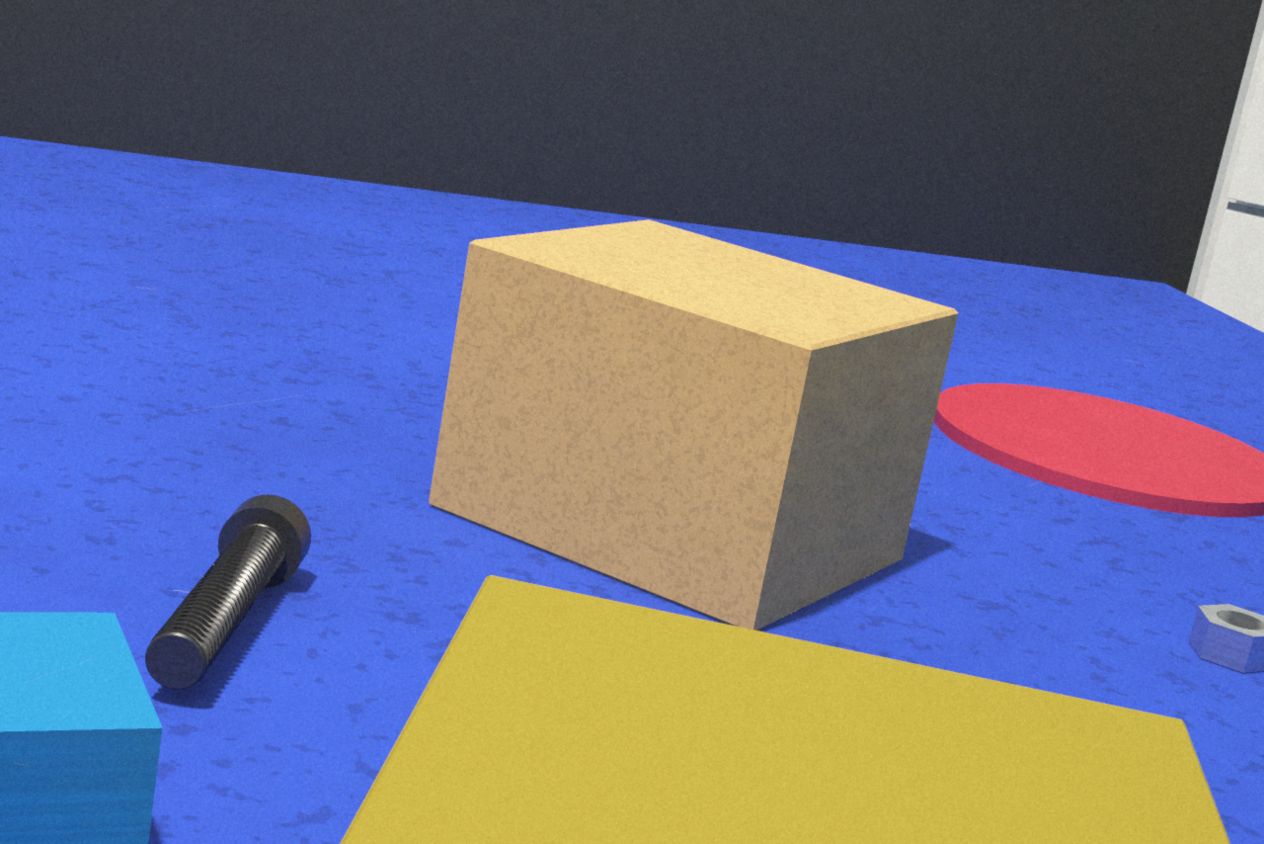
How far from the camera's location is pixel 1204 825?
0.265 m

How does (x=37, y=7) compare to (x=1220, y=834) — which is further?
(x=37, y=7)

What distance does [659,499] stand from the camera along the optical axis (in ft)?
1.289

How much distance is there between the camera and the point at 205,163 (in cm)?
74.6

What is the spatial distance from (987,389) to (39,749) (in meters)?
0.414

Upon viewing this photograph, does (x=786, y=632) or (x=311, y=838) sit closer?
(x=311, y=838)

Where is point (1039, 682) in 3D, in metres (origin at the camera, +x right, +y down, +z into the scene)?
(0.080, 0.051, 0.390)

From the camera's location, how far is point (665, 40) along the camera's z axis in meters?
0.779

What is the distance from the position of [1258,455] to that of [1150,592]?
146 millimetres

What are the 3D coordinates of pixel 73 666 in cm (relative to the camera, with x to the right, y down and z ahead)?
(-6.9, 3.0, 24.5)

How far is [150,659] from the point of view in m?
0.311

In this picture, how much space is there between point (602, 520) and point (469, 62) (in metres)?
0.398

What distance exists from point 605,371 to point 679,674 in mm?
123

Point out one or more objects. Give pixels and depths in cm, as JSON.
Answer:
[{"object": "bolt", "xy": [229, 588], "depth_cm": 33.3}, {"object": "box", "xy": [688, 414], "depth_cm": 38.7}]

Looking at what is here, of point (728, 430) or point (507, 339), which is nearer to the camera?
point (728, 430)

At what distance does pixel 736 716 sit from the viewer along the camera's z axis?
0.272m

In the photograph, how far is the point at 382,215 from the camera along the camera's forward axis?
0.711m

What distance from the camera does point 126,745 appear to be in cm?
23.3
